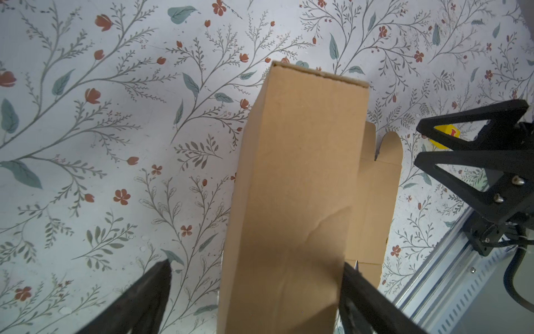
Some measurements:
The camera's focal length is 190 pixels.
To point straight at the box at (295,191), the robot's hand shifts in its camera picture up.
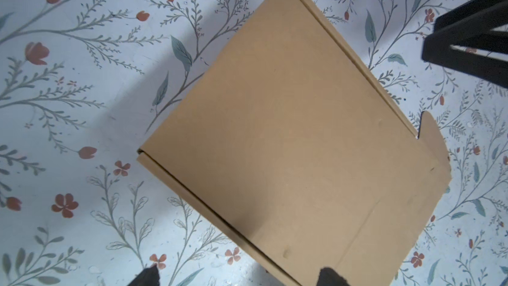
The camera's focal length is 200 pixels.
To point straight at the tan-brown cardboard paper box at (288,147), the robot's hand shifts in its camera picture up.
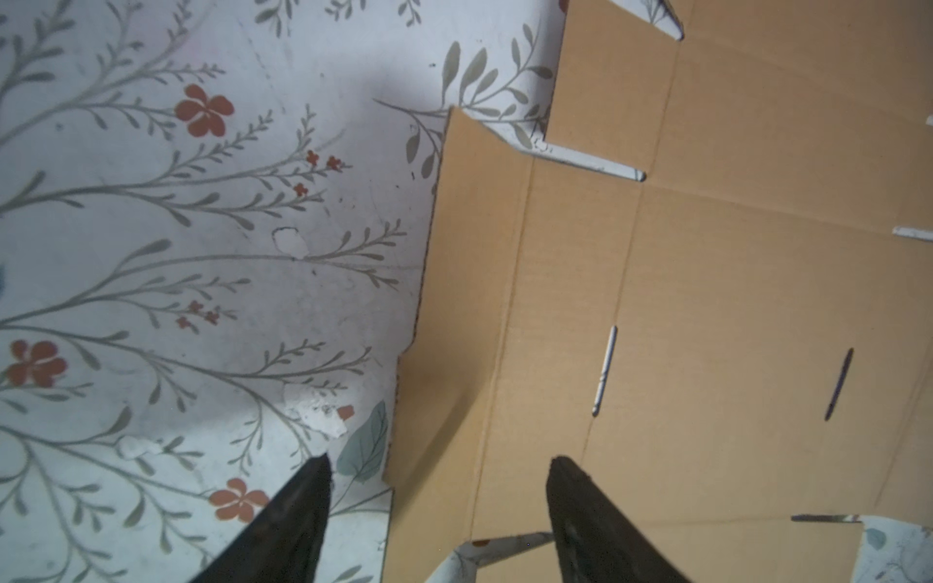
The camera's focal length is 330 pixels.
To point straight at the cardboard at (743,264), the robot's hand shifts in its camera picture up.
